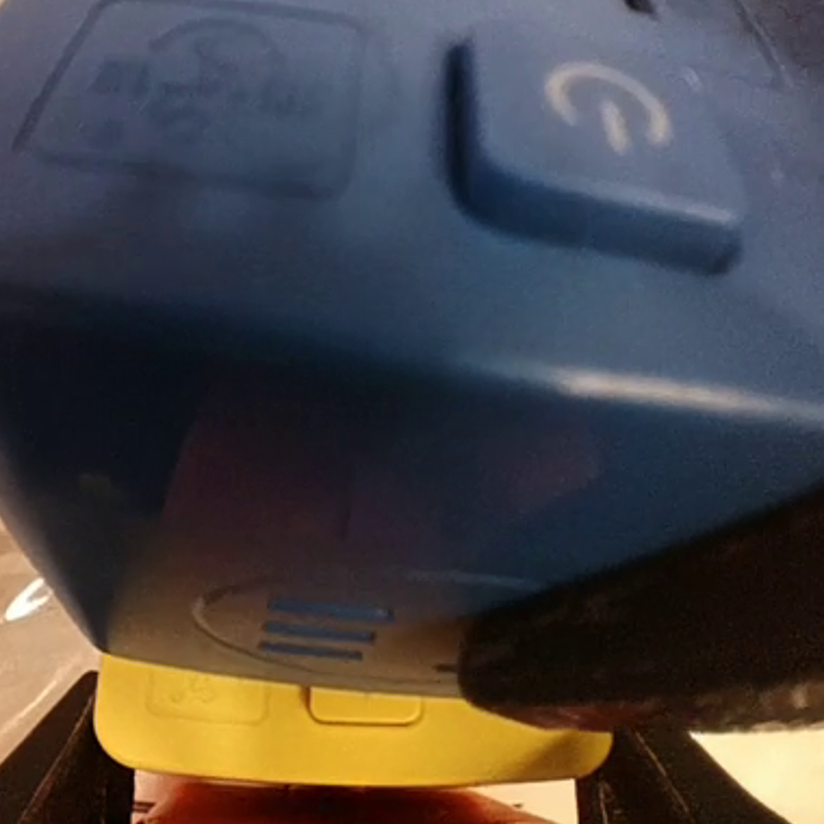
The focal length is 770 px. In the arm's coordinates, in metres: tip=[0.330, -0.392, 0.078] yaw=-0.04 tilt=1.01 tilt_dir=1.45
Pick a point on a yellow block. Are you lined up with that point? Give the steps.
Yellow block: at (165, 721)
Going straight down, the gripper lands at: (347, 706)
Error right in the image ~ -0.022 m
Error up in the image ~ -0.003 m
Image right, in the arm's axes = (cos(yaw), sin(yaw)) = (cos(-0.04), sin(-0.04)) = (0.999, -0.040)
Image up, in the arm's axes = (-sin(yaw), cos(yaw)) = (0.040, 0.999)
Move = error right * image right + error up * image up = -0.022 * (0.999, -0.040) + (-0.003) * (0.040, 0.999) = (-0.022, -0.002) m
Goal = tip + move = (0.330, -0.392) + (-0.022, -0.002) = (0.308, -0.394) m
Distance to move = sqrt((-0.022)**2 + (-0.002)**2) = 0.022 m
Lined up (within 0.02 m)? 0.022 >= 0.02, so no
